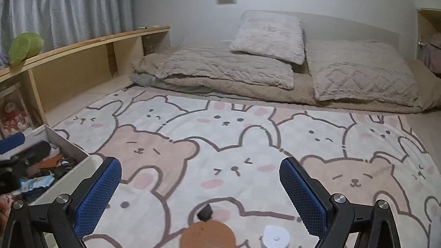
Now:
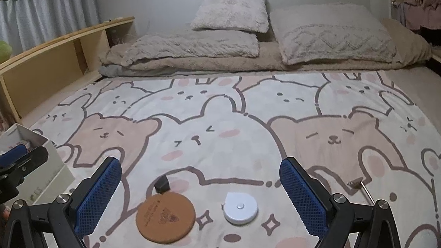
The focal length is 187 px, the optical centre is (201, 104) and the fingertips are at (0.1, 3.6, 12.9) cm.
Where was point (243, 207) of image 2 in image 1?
[278, 239]
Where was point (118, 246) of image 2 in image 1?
out of view
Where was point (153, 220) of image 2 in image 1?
[197, 245]
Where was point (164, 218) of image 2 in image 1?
[207, 244]
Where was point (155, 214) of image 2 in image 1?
[198, 240]
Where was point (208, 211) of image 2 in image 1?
[247, 240]
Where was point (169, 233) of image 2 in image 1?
out of view
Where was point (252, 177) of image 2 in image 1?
[285, 212]
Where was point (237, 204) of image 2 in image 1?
[274, 236]
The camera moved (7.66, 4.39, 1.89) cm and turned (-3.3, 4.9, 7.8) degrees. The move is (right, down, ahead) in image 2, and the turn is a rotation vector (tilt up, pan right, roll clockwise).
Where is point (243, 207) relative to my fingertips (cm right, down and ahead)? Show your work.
In image 1: (278, 239)
Lens distortion: too large to triangulate
Depth ≈ 23.8 cm
Right of the camera ≈ 6.0 cm
Down from the camera ≈ 15.0 cm
From the fingertips = (right, down, depth) - fingertips = (6.0, 15.0, 23.8) - (0.1, 3.6, 12.9) = (5.9, 11.4, 10.9) cm
Would closing now pinch that exact spot? no
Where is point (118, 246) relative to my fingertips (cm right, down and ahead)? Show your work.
In image 1: out of view, so can't triangulate
Depth ≈ 20.3 cm
Right of the camera ≈ -12.8 cm
Down from the camera ≈ 21.7 cm
From the fingertips = (right, down, depth) - fingertips = (-12.8, 21.7, 20.3) - (0.1, 3.6, 12.9) = (-12.9, 18.1, 7.4) cm
Would closing now pinch that exact spot? no
